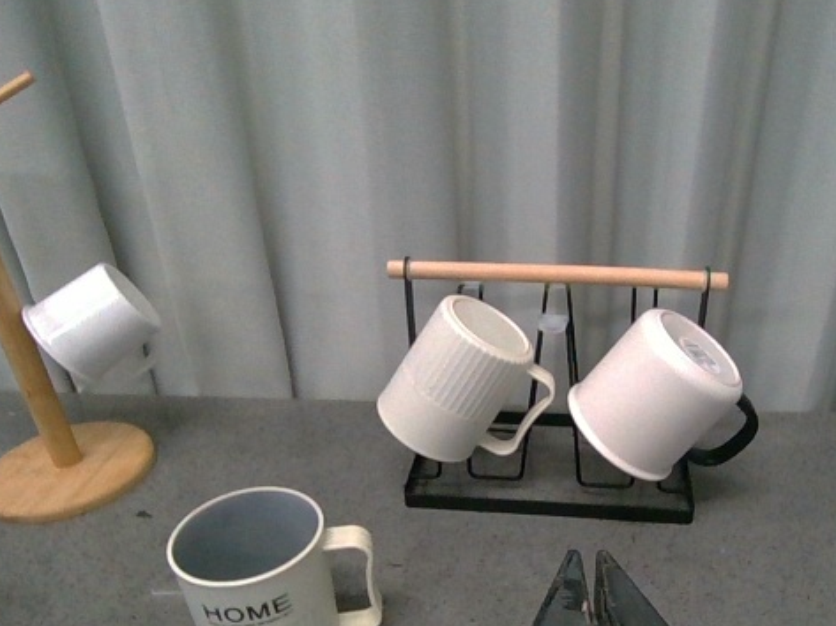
Taking horizontal pixel position as a number rising toward the right, does the white cup near [665, 382] score lower than the wooden mug tree near [64, 473]?
(A) yes
(B) no
(B)

To hold on to the white cup near [665, 382] with a single half-width crop, which side should I cut away, right or left?
(A) right
(B) left
(B)

